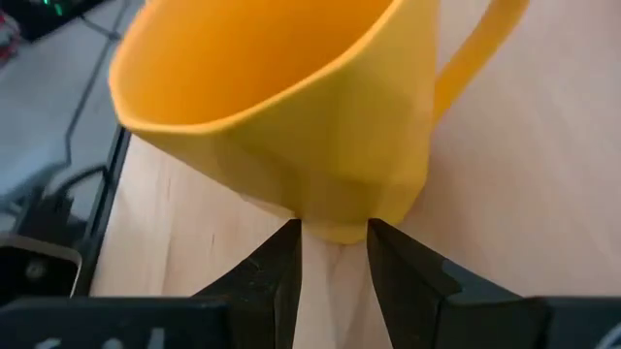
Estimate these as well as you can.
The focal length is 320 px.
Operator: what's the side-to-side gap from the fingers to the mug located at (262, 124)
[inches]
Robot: 0.8 inches left.
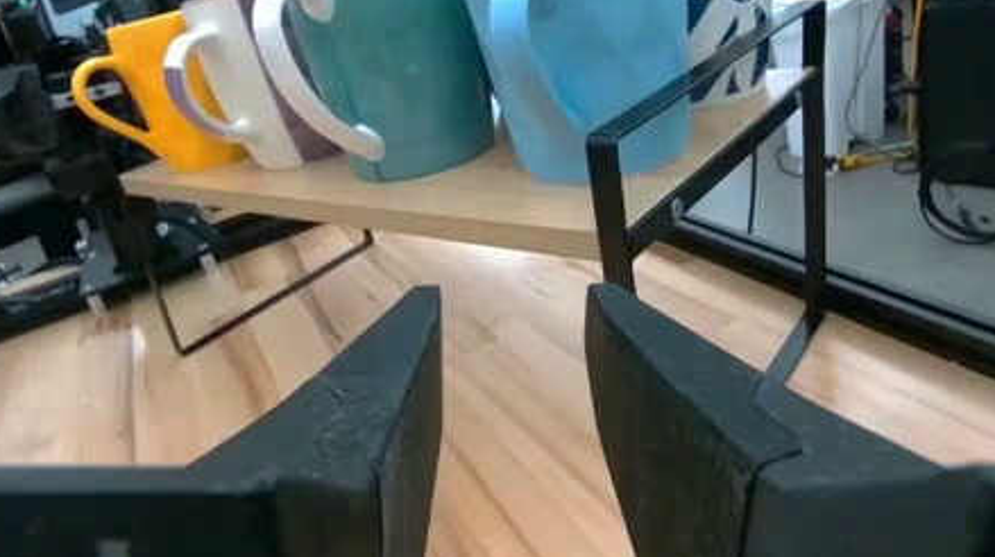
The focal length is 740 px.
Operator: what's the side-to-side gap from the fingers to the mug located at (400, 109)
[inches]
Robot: 1.4 inches left.
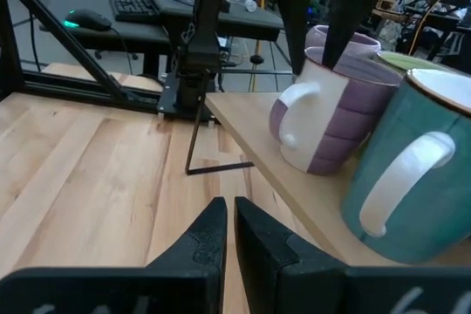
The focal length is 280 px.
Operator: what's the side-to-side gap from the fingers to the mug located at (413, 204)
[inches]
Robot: 4.8 inches right.
